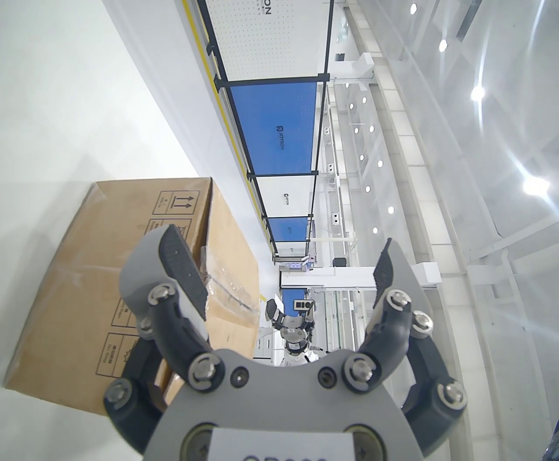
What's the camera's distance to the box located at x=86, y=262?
0.21 m
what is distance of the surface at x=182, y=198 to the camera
0.24 m
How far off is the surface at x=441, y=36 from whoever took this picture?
4.42 m
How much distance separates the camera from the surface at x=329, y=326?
6.62 m
